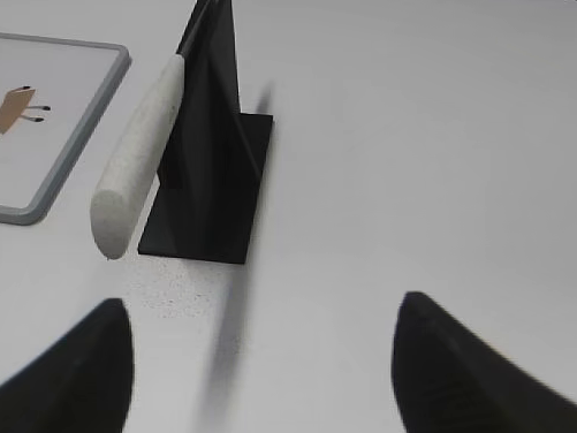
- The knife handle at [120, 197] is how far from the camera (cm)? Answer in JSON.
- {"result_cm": 24.9}
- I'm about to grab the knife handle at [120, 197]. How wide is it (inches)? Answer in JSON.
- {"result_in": 0.9}
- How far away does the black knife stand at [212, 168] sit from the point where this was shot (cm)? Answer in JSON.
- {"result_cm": 39.7}
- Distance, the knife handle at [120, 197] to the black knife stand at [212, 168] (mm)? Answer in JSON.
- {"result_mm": 153}
